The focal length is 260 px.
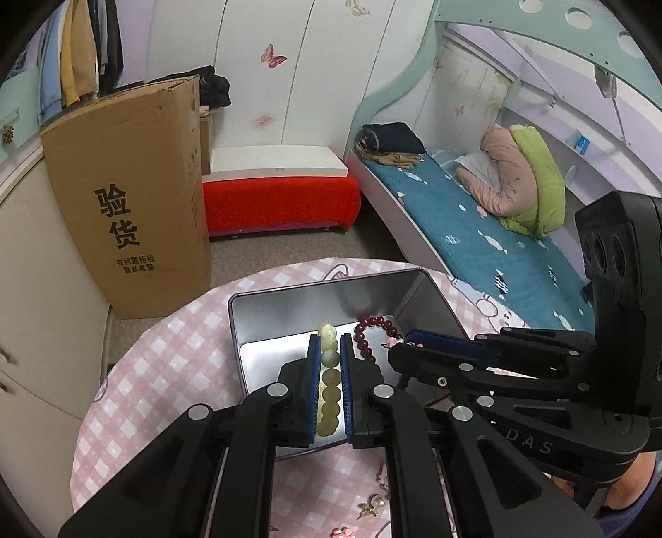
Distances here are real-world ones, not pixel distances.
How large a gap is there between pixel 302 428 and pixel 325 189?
1.184 metres

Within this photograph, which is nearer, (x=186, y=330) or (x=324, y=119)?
(x=186, y=330)

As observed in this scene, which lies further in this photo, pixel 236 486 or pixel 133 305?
pixel 133 305

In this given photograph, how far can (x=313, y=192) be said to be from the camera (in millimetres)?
1152

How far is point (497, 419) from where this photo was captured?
2.64 inches

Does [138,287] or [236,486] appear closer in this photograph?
[236,486]

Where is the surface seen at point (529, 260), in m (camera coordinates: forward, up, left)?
(0.989, 0.086, -0.970)

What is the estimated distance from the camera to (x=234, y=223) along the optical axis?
1.131 m

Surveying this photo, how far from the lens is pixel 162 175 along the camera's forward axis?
510 millimetres

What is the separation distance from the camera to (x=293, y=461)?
0.463 ft

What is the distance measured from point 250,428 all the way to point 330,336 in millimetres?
75

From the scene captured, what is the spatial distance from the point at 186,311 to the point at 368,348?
16.1 centimetres

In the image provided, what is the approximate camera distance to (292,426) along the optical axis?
0.069m

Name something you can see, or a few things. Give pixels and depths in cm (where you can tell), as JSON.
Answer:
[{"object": "dark red bead bracelet", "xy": [374, 330]}, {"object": "worktop", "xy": [164, 363], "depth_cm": 16.3}, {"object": "open metal tin", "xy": [430, 297], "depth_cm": 18.7}, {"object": "yellow bead bracelet", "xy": [329, 385]}]

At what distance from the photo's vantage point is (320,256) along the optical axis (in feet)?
4.278

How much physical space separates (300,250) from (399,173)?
2.105 ft

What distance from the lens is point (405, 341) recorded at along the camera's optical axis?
157 millimetres

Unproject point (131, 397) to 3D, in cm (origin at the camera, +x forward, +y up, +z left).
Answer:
(13.6, -9.2, 15.5)
